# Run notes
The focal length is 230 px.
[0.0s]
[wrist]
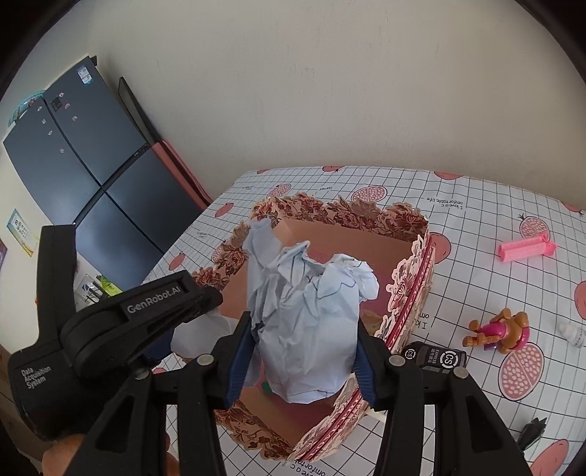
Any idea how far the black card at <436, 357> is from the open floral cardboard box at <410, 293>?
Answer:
around 7.8 cm
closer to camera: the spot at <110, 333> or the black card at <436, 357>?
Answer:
the spot at <110, 333>
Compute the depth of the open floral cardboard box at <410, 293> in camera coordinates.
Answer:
around 16.5 cm
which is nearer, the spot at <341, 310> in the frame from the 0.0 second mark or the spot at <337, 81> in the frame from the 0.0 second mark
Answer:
the spot at <341, 310> in the frame from the 0.0 second mark
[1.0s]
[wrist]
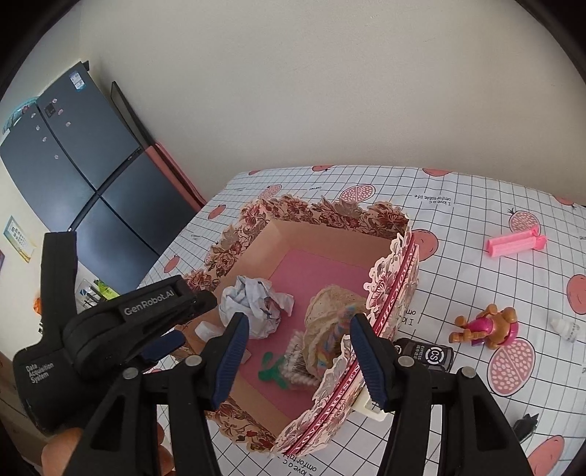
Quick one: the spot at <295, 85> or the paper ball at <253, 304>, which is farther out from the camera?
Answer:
the spot at <295, 85>
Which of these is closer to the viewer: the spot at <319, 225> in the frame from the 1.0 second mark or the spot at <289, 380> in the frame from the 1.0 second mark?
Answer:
the spot at <289, 380> in the frame from the 1.0 second mark
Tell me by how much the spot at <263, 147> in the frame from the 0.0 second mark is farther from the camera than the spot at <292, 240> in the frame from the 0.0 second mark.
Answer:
around 37.7 cm
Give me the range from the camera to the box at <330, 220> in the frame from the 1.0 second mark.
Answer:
around 26.9 cm
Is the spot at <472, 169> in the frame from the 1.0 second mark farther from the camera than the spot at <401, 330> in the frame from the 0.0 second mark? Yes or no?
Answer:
yes
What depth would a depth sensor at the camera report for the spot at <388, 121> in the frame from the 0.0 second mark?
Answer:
around 40.6 cm
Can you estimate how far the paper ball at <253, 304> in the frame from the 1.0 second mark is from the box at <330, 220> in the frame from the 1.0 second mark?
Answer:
around 13.6 cm
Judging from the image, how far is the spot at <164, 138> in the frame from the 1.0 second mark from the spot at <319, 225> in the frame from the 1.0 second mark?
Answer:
around 139.3 cm
